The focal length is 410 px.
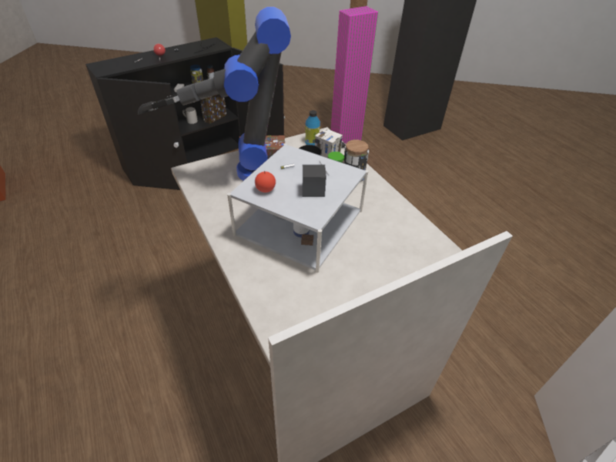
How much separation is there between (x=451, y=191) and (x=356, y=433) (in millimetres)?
1790

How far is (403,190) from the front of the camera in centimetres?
278.1

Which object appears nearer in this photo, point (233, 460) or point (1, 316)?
point (233, 460)

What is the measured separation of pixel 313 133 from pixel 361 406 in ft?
3.371

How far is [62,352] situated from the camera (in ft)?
6.110

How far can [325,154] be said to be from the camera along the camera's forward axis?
1.540 metres

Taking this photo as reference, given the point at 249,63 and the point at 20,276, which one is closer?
the point at 249,63

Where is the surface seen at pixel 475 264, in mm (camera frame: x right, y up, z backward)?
(447, -89, -1092)

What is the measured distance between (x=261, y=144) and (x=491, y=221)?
69.74 inches

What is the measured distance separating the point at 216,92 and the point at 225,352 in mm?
1179

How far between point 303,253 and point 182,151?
1.582 metres

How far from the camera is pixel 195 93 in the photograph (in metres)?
1.232

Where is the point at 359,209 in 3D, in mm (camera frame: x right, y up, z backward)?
(175, 71, -1377)

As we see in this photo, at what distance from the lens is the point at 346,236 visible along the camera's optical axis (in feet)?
4.260

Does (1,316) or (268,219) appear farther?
(1,316)

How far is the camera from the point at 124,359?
6.045 feet

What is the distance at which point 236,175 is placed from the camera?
4.984 feet

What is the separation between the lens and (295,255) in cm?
122.1

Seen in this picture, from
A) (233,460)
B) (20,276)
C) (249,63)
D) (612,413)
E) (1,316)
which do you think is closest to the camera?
(249,63)

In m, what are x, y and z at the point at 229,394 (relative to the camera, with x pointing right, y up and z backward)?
(-0.335, -0.695, -1.740)

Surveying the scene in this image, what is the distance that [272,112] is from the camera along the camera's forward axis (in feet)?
8.845

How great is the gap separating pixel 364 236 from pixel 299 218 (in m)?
0.284

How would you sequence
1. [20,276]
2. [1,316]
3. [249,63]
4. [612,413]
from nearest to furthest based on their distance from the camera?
[249,63] < [612,413] < [1,316] < [20,276]
